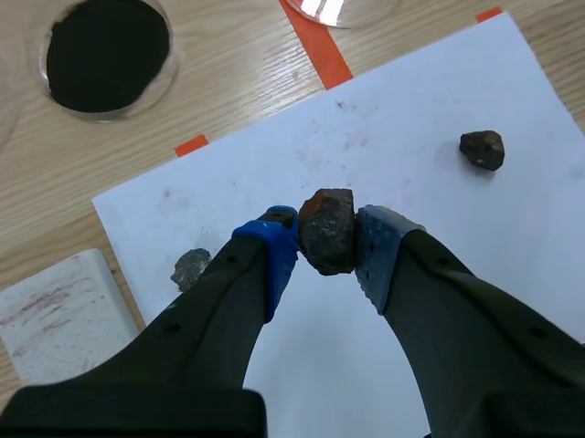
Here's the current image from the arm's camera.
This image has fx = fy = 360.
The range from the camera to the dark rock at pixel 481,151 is 213 mm.
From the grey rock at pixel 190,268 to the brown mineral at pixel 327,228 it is 93 mm.
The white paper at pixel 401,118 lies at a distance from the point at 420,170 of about 36 mm.
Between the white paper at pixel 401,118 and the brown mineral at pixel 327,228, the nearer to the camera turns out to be the brown mineral.
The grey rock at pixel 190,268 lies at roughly 193 mm from the camera.
